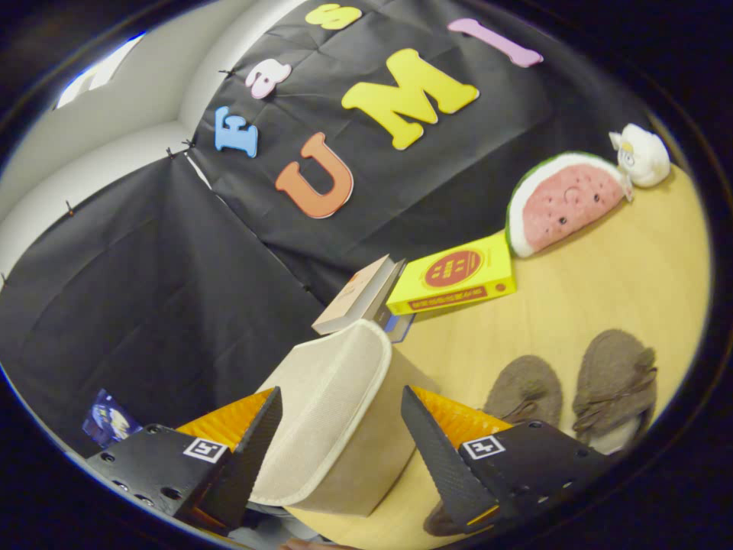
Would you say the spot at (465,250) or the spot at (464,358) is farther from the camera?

The spot at (465,250)

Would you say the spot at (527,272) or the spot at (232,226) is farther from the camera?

The spot at (232,226)

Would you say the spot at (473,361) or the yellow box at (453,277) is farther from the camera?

The yellow box at (453,277)

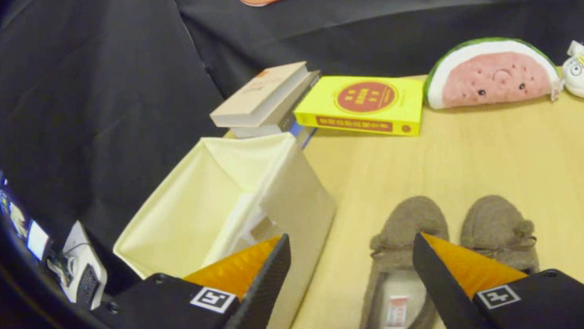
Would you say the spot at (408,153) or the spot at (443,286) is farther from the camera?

The spot at (408,153)

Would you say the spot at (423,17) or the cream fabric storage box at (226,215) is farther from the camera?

The spot at (423,17)

